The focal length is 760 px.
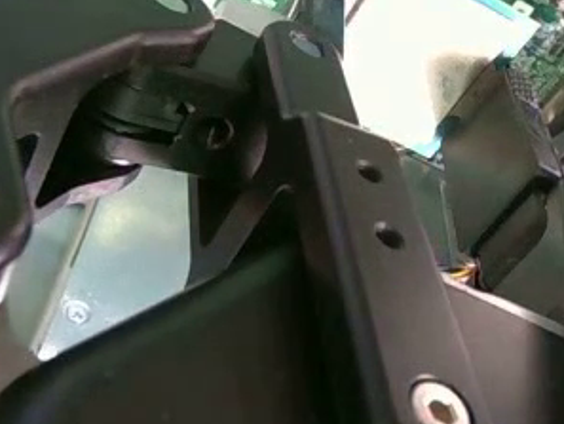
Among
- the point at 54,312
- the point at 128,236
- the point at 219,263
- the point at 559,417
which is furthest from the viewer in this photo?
the point at 128,236

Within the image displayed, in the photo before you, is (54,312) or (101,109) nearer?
(101,109)

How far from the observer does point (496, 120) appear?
0.145m

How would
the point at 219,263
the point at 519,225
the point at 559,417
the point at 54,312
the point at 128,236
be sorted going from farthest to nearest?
the point at 128,236 > the point at 54,312 > the point at 519,225 > the point at 219,263 > the point at 559,417

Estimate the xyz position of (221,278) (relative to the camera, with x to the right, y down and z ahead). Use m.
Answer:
(-0.006, 0.007, 0.080)

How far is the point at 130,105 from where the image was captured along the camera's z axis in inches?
4.25

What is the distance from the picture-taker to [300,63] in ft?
0.361

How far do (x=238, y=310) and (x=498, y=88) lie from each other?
94mm

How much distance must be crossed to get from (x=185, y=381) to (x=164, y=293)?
0.145 m

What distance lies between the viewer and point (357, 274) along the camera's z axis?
0.248 feet

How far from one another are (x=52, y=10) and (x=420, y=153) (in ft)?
0.305

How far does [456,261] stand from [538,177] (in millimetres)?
22

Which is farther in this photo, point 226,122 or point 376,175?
point 226,122

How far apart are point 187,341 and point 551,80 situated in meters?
0.250

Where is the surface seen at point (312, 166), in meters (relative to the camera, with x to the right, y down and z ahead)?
(0.004, -0.005, 0.089)

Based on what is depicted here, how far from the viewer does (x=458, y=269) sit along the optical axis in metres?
0.135

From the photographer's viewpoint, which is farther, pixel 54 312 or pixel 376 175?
pixel 54 312

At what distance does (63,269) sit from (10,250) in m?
0.141

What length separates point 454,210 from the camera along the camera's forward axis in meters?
0.148

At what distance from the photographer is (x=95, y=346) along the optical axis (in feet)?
0.221

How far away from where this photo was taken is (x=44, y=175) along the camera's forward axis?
0.329 feet

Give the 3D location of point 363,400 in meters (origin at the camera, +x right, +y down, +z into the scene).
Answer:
(0.007, 0.016, 0.066)

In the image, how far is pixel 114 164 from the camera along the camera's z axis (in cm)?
11.0
